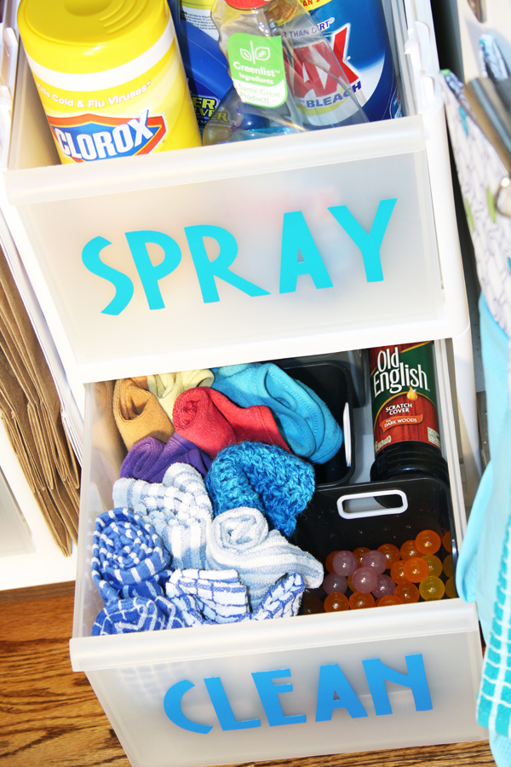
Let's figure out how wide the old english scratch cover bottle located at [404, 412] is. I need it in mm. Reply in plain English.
It measures about 52 mm.
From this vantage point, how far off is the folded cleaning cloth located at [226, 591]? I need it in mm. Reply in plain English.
It's 836 mm away.
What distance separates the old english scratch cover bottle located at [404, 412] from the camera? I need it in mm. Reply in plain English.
It's roughly 933 mm from the lens.
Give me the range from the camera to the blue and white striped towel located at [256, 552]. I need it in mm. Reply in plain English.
Maybe 852 mm.
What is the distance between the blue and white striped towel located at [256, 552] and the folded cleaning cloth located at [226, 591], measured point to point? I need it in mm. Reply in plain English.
Estimated: 37 mm.
